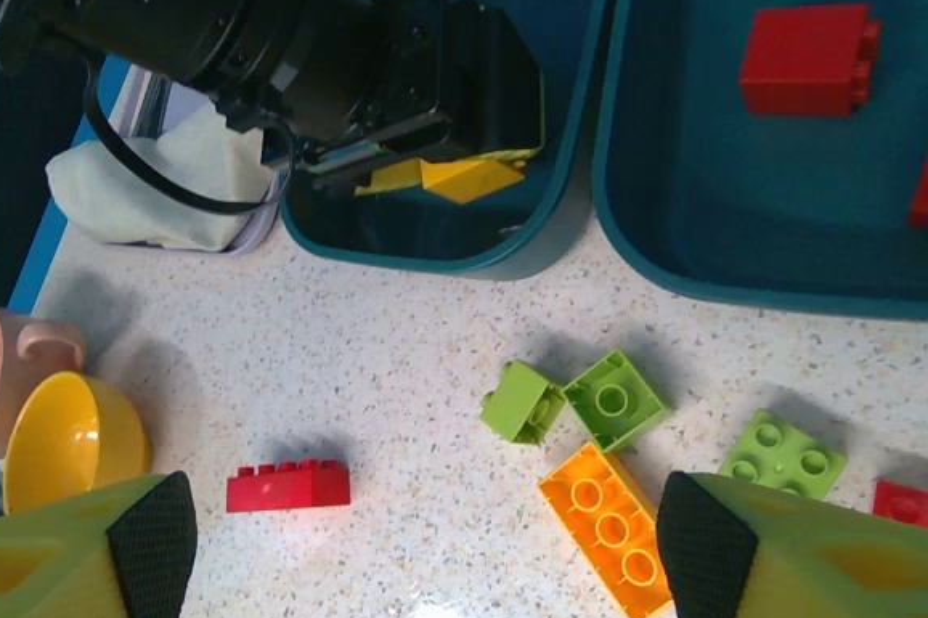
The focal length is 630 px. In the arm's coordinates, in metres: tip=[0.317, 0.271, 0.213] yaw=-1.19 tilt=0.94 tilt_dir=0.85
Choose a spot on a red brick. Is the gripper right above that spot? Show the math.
Red brick: pixel (808, 58)
Going straight down, the gripper lands at: (686, 498)
Error right in the image ~ 0.074 m
Error up in the image ~ 0.160 m
Image right, in the arm's axes = (cos(yaw), sin(yaw)) = (cos(-1.19), sin(-1.19)) = (0.372, -0.928)
Image up, in the arm's axes = (-sin(yaw), cos(yaw)) = (0.928, 0.372)
Move = error right * image right + error up * image up = 0.074 * (0.372, -0.928) + 0.160 * (0.928, 0.372) = (0.176, -0.009) m
Target = tip + move = (0.317, 0.271) + (0.176, -0.009) = (0.493, 0.262) m
Length of the move = sqrt(0.176**2 + (-0.009)**2) = 0.176 m
Lined up (within 0.02 m)? 0.176 >= 0.02, so no
